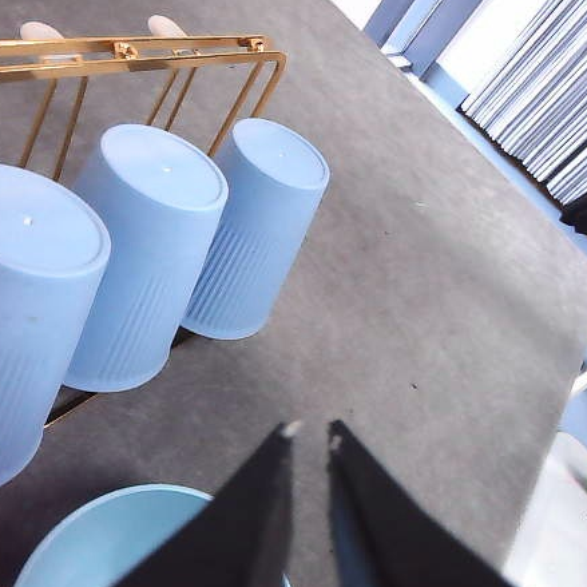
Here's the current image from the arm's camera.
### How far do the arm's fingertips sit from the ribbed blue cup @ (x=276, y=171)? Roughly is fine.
~20 cm

